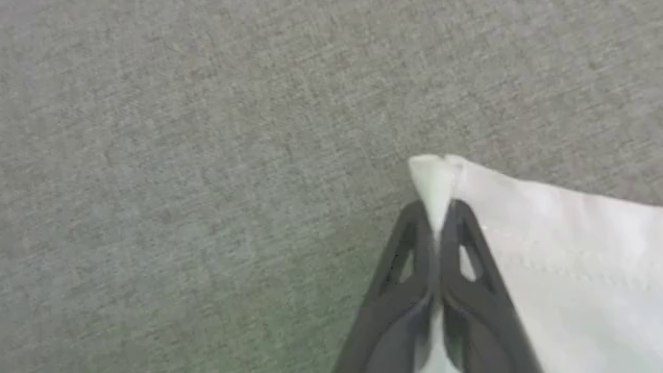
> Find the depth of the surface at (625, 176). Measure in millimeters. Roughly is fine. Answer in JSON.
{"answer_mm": 97}
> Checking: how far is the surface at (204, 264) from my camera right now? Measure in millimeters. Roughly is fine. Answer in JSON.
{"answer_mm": 112}
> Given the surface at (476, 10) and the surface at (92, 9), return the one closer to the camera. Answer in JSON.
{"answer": "surface at (476, 10)"}
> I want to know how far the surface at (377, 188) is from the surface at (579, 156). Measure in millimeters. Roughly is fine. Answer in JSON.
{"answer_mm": 42}
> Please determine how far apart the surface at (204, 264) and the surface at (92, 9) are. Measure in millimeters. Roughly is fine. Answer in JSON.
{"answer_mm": 73}
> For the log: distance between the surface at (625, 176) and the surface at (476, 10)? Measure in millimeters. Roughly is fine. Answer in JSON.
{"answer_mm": 48}
